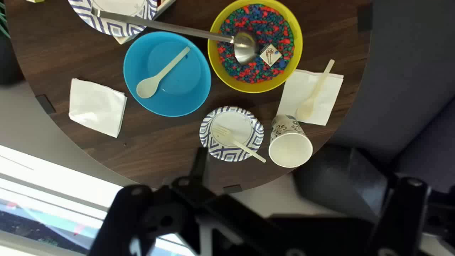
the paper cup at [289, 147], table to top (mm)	112
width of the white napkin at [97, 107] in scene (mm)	128
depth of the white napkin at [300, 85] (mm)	581
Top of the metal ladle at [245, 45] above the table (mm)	70
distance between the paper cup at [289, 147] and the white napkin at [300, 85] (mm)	144
